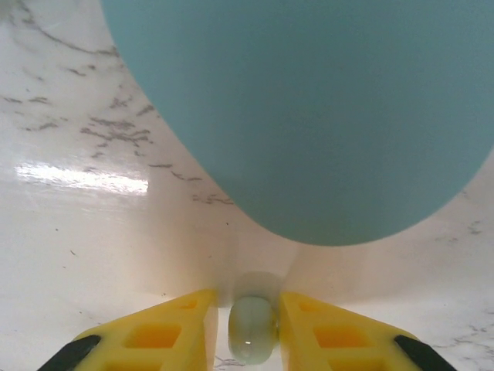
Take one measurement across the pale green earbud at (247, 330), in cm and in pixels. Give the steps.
Real size ≈ 1.5 cm
Edge pixels: (228, 330), (277, 330)
Size in the image = 277 - 228 = 49 px
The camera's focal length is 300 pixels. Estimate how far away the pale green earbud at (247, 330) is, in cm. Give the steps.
Distance from the camera = focal length × real size / size in the image = 300 × 1.5 / 49 = 9.2 cm
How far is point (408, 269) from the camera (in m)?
0.086
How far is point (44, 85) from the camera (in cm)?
6.0
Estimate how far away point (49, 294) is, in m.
0.094
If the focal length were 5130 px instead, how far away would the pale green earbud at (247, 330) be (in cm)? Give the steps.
Distance from the camera = focal length × real size / size in the image = 5130 × 1.5 / 49 = 157.0 cm
